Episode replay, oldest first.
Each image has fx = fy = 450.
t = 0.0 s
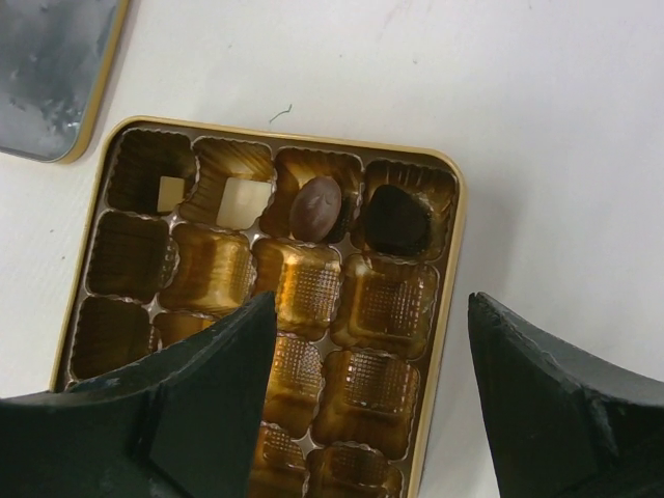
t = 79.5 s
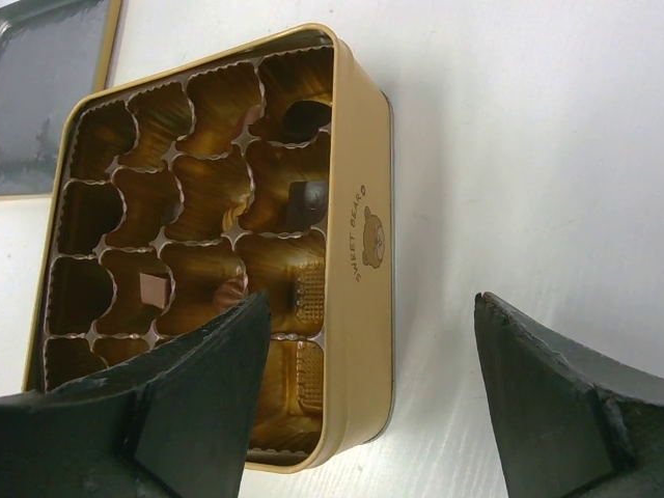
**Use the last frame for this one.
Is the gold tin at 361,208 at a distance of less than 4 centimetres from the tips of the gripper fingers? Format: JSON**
{"value": false}

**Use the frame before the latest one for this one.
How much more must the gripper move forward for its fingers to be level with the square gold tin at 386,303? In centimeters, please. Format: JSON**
{"value_cm": 4.8}

